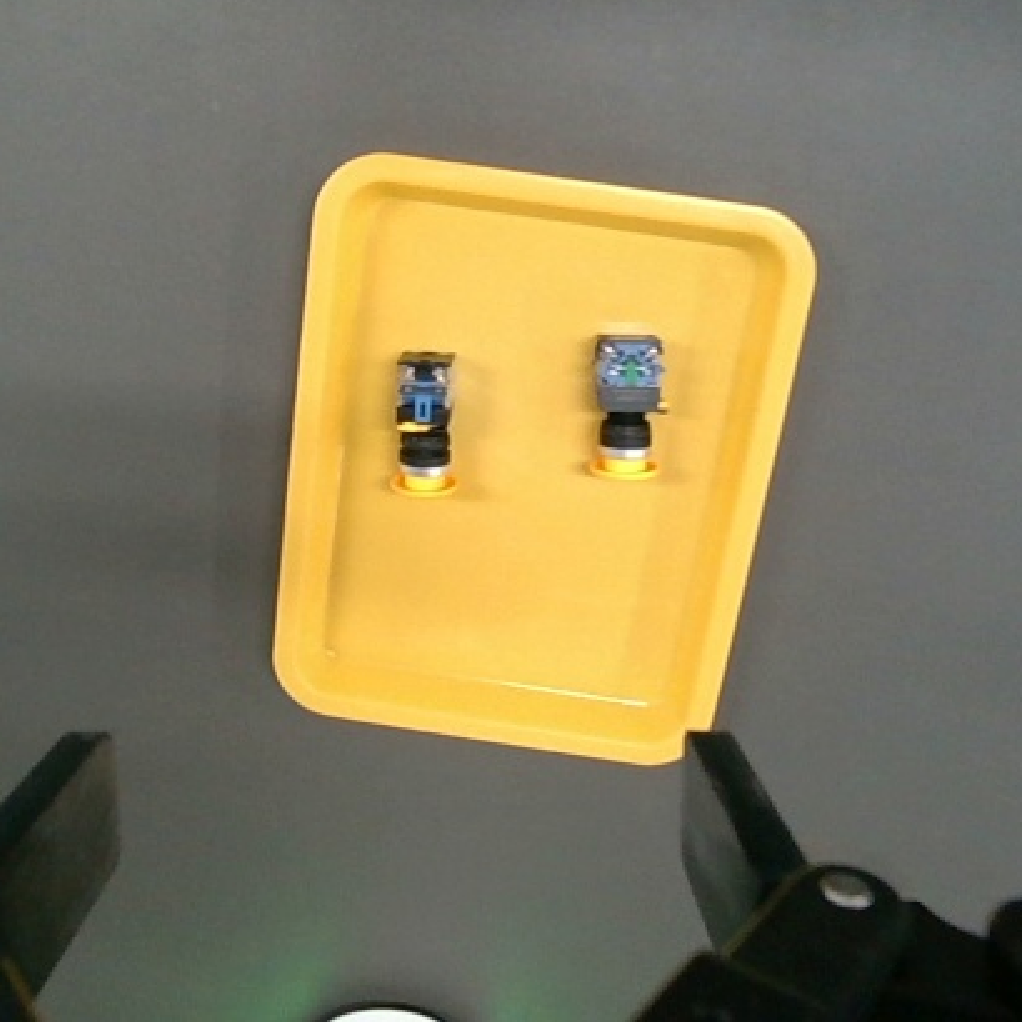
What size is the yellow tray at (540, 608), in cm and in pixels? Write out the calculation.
Real size ≈ 33.2 cm
Edges: (491, 738), (574, 182)
Size in the image = sqrt((574 - 491)^2 + (738 - 182)^2) = 562 px
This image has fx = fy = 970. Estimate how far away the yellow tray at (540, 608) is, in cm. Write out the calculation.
Depth = focal length * real size / size in the image = 970 * 33.2 / 562 = 57.3 cm
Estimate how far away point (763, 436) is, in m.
0.524
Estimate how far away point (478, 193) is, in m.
0.506
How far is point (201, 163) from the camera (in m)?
0.539
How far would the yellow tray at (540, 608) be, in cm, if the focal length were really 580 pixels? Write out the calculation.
Depth = focal length * real size / size in the image = 580 * 33.2 / 562 = 34.3 cm
